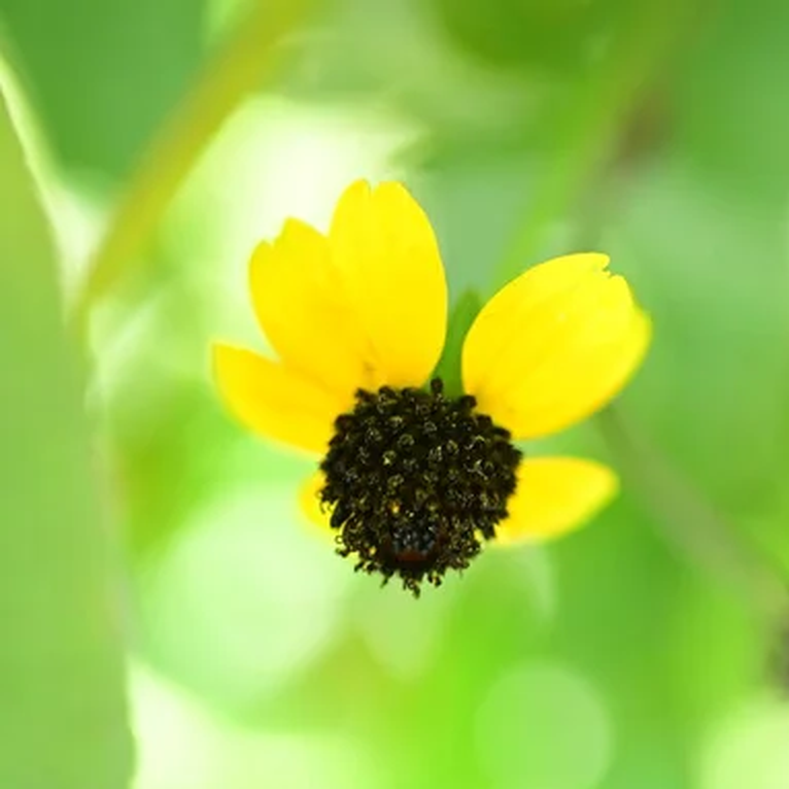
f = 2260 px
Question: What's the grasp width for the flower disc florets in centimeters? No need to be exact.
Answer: 1 centimeter.

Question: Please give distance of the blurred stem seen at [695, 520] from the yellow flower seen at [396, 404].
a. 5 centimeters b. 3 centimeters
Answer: a.

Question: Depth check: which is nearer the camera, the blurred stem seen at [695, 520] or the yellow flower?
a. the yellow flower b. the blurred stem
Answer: a.

